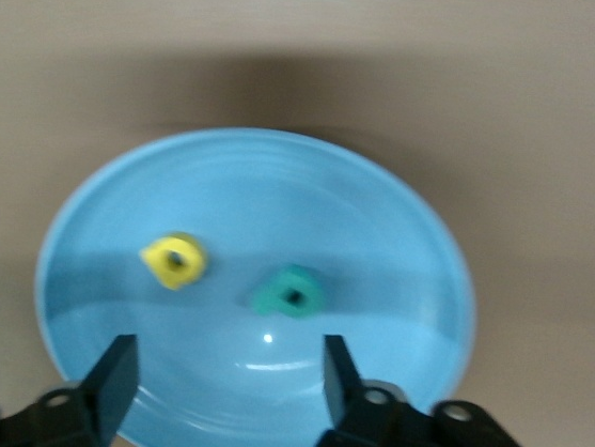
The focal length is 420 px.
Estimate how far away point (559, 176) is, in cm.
18.1
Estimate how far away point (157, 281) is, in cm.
20.4
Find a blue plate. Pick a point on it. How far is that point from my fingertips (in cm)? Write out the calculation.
Where the fingertips would meet: at (230, 351), depth ≈ 16.4 cm
Blue plate: at (126, 202), depth ≈ 18.2 cm
Forward = object depth − fingertip depth = 18.2 − 16.4 = 1.8 cm
Right of the fingertips ≈ -4.7 cm
Down from the fingertips ≈ -5.9 cm
Total distance = √(forward² + right² + down²) = √(1.8² + (-4.7)² + (-5.9)²) = 7.8 cm
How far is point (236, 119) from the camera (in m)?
0.179
